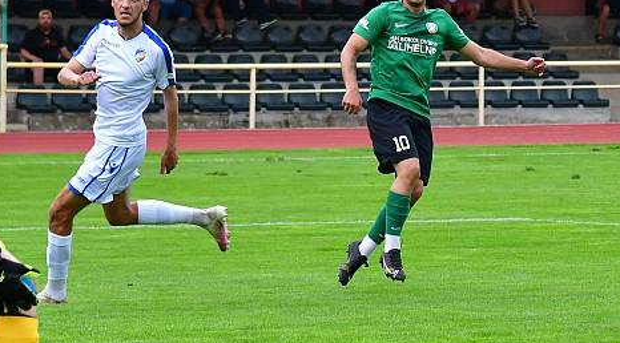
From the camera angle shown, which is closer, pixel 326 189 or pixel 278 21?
pixel 326 189

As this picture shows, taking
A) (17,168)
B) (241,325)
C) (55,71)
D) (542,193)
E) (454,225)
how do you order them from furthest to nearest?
(55,71) → (17,168) → (542,193) → (454,225) → (241,325)

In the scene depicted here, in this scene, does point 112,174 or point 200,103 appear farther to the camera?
point 200,103

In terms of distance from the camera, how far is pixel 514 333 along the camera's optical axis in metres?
10.2

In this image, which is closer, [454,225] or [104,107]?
[104,107]

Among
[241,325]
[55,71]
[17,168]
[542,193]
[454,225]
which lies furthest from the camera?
[55,71]

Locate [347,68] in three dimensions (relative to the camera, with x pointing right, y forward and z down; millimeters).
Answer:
(236, 12681, -643)

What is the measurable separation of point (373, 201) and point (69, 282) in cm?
719

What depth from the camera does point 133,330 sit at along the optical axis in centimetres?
1040

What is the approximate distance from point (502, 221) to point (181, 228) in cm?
269

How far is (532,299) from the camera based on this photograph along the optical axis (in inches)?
458

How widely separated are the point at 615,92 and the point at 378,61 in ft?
83.3

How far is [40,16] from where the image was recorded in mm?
31588

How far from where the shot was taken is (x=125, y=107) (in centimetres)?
1190

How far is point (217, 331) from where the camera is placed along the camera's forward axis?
33.8 ft

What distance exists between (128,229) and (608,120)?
831 inches

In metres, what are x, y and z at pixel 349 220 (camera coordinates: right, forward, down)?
(0.34, 17.40, 0.42)

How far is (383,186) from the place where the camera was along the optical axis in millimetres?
21393

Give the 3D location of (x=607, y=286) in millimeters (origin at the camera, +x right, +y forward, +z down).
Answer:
(1789, 12284, 694)

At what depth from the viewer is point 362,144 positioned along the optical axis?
2936 cm

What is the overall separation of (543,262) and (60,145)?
15890 mm

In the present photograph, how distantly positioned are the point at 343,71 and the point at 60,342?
3.54 metres

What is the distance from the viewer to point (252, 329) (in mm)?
10414
